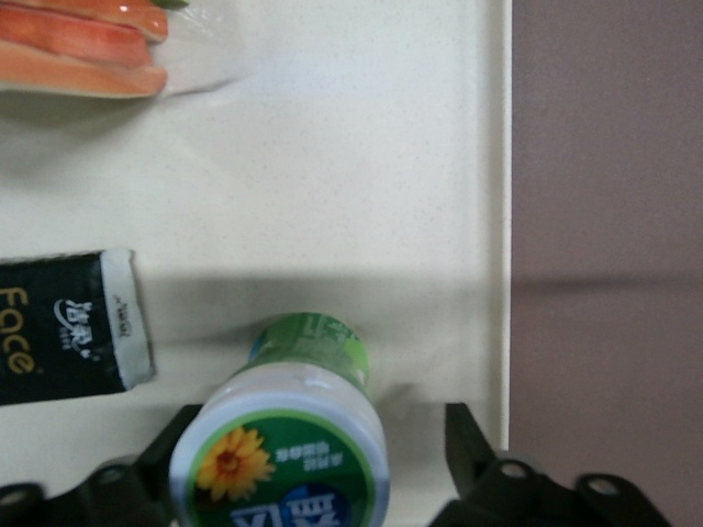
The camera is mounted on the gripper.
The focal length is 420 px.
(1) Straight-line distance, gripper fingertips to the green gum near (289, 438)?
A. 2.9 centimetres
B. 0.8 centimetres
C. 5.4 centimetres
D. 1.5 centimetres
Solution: C
